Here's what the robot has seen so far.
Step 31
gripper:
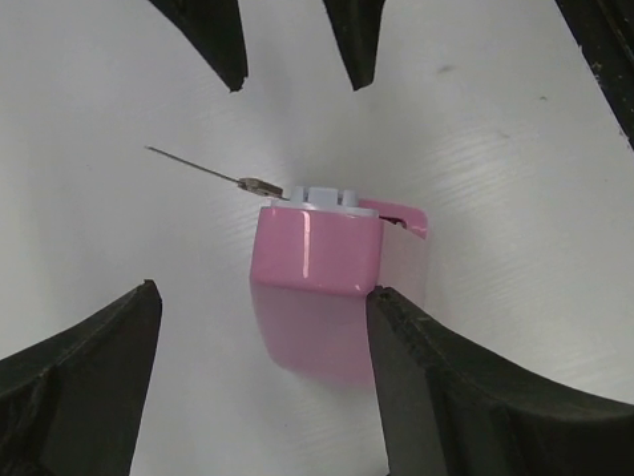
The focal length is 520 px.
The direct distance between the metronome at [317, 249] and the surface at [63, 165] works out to 310 millimeters.
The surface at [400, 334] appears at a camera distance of 111 millimeters.
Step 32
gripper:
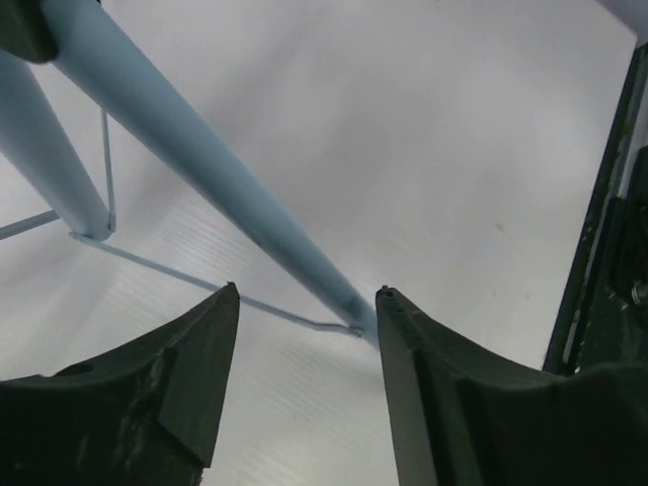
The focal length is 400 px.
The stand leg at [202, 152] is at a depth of 86 millimeters.
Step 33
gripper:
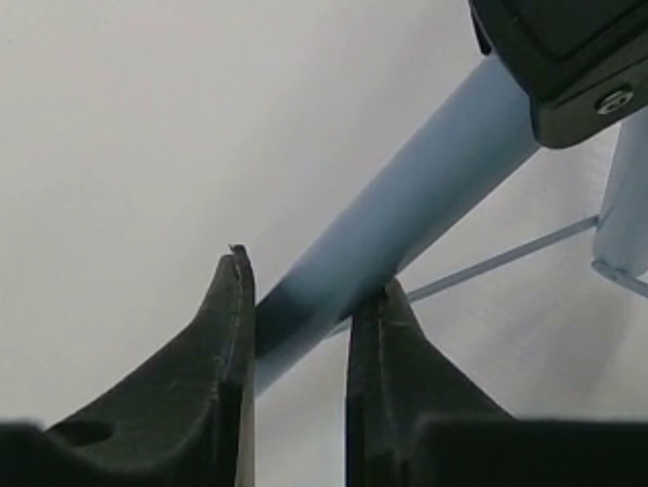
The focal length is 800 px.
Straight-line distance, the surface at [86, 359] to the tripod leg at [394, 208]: 256 millimeters.
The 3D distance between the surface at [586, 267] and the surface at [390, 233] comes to 196 millimeters.
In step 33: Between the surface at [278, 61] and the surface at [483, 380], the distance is 159 millimeters.
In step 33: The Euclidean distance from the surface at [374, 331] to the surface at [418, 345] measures 9 millimeters.
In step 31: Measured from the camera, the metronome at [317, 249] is 155 millimeters away.
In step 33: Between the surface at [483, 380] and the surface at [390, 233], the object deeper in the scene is the surface at [483, 380].
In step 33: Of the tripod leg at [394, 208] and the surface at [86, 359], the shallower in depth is the tripod leg at [394, 208].
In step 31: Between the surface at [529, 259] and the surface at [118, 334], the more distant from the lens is the surface at [529, 259].
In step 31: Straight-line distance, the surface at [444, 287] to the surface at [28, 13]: 399 millimeters.
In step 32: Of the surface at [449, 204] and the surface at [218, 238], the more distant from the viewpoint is the surface at [449, 204].
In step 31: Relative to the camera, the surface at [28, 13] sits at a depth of 418 millimeters.
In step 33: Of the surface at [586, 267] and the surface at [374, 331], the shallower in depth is the surface at [374, 331].
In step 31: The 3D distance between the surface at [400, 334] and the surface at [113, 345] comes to 61 millimeters.
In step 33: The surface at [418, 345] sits 103 millimeters from the camera.
